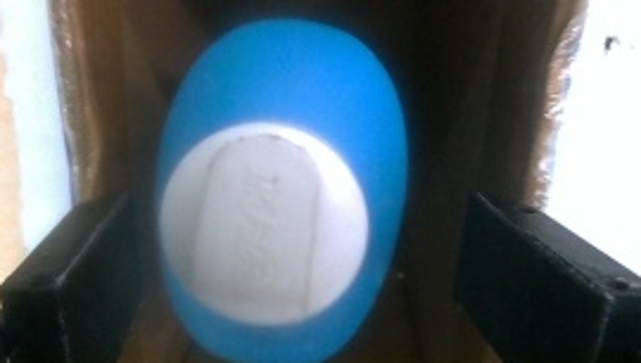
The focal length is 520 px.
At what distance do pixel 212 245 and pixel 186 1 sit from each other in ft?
0.381

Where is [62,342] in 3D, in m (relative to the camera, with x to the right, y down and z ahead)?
(-0.035, 0.022, 0.064)

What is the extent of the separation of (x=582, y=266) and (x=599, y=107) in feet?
0.708

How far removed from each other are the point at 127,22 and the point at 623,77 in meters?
0.231

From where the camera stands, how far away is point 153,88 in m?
0.147

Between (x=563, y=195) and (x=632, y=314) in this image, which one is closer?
(x=632, y=314)

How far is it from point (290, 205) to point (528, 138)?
5.0 cm

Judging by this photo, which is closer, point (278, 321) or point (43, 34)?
point (278, 321)

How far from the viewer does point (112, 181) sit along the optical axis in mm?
119

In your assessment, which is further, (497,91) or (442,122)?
(442,122)

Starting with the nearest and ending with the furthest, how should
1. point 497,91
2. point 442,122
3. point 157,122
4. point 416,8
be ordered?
1. point 497,91
2. point 157,122
3. point 442,122
4. point 416,8

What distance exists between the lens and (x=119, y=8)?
0.122 meters

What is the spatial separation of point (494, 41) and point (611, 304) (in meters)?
0.080

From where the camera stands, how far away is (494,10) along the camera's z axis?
0.438ft

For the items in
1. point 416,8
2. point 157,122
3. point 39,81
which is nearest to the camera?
point 157,122

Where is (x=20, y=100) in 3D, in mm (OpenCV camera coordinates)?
(-169, -46, 272)

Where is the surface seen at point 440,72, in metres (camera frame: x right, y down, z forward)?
(0.041, -0.038, 0.189)

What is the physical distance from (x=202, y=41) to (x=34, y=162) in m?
0.145

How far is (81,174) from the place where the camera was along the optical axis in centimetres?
10.6

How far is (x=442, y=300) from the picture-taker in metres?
0.163

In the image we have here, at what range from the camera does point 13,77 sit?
0.883 feet

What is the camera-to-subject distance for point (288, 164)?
0.092 m

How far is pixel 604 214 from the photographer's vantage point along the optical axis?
27.5cm
